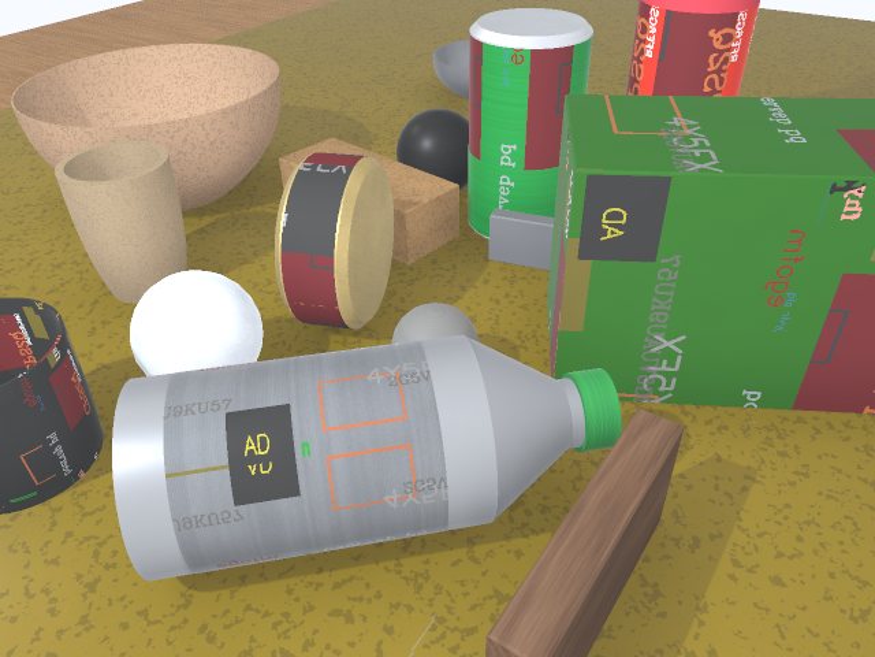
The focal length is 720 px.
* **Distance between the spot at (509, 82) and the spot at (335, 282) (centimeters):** 14.5 centimetres
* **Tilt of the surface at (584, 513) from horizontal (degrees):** 0°
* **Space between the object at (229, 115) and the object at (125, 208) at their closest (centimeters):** 1.5 centimetres
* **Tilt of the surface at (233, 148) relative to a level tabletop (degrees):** 72°
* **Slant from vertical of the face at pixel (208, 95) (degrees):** 26°
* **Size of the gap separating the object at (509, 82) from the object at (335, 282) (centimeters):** 6.2 centimetres
